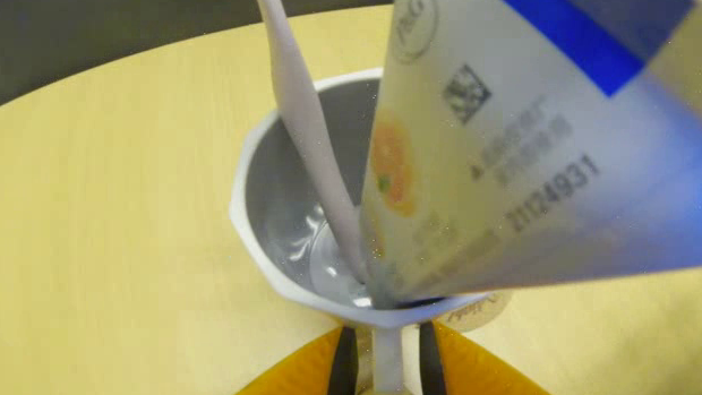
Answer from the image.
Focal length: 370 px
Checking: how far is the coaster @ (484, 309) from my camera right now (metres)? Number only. 0.224
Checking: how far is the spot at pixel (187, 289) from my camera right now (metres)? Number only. 0.234
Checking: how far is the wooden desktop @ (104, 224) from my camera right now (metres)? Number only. 0.260
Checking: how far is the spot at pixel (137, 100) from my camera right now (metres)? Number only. 0.340
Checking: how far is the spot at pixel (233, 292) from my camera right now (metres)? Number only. 0.232
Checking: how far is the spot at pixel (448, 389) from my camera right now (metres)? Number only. 0.088
